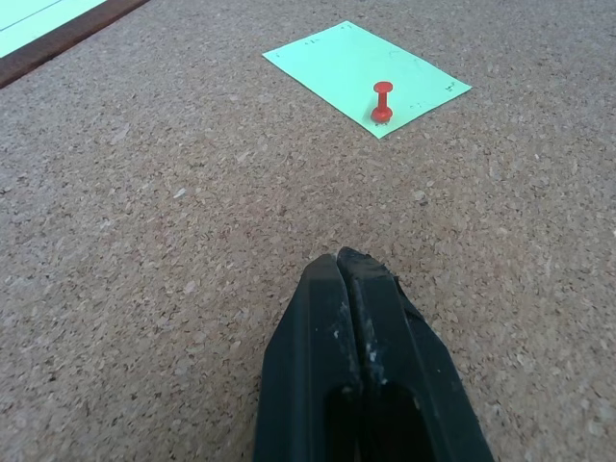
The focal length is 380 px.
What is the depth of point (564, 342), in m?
0.094
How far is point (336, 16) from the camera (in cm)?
19.7
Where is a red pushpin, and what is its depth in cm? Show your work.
Position in the image: (382, 101)
Edges: (381, 81), (381, 123)
Span in pixels = 123 − 81 = 42 px
Actual span ≈ 1.5 cm
Depth = focal length × actual span ÷ span in pixels = 380 × 1.5 ÷ 42 = 13.6 cm
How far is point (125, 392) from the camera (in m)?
0.089
